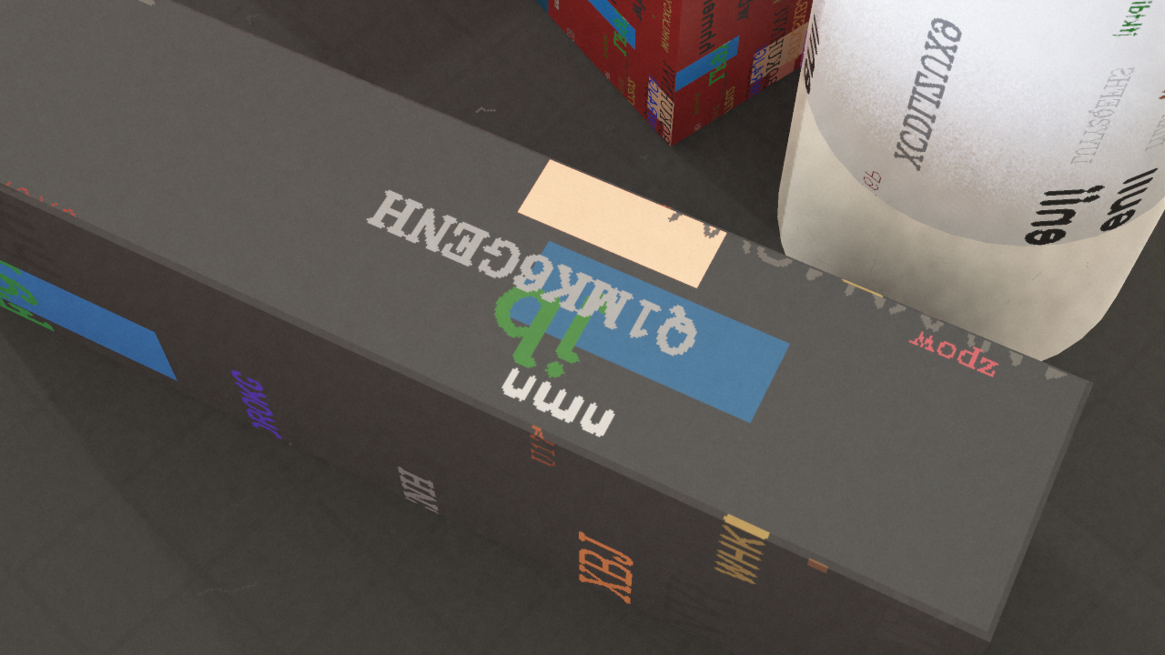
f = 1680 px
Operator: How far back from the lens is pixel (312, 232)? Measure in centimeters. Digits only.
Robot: 23.2
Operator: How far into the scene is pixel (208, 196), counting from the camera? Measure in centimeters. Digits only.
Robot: 23.4
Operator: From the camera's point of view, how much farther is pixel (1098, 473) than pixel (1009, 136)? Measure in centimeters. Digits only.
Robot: 4.8
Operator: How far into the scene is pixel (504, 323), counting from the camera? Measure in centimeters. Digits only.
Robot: 22.5
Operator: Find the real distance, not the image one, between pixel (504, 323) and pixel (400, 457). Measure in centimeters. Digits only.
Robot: 3.5
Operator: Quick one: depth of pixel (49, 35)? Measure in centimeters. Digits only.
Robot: 24.8
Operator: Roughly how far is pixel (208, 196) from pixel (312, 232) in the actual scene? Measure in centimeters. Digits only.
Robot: 1.6
